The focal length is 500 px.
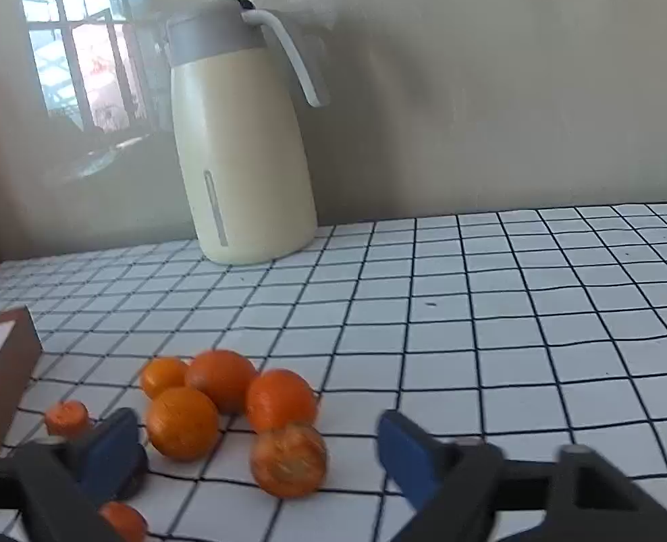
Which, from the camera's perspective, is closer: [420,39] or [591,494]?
[591,494]

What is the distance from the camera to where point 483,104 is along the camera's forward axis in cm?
53.8

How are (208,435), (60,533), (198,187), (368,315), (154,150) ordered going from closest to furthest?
1. (60,533)
2. (208,435)
3. (368,315)
4. (198,187)
5. (154,150)

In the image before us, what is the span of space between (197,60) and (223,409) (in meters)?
0.34

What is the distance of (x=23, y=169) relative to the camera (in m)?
0.68

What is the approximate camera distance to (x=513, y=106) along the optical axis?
1.745ft

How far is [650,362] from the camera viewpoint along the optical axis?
0.26 meters

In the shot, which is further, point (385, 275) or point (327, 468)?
point (385, 275)

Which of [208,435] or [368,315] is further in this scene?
[368,315]

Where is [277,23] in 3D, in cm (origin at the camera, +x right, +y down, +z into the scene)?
(-4.6, -23.2, 43.1)

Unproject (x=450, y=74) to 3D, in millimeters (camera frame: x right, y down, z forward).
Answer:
(137, -221, 532)

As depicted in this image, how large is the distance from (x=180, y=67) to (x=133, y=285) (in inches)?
9.28

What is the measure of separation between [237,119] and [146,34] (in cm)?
24.4

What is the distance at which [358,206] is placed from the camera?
0.61m

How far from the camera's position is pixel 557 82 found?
1.672 feet

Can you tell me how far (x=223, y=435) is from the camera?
268 mm

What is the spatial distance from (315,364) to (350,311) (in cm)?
7.3

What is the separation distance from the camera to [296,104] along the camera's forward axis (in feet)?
1.88

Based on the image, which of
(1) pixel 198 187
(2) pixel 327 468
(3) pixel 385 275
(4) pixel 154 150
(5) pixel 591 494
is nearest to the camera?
(5) pixel 591 494

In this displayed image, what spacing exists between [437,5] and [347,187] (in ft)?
0.81

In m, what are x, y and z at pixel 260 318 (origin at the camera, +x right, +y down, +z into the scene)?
(-0.058, 0.038, 0.400)

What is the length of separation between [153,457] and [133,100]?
1.693 ft

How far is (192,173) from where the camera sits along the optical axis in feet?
1.61
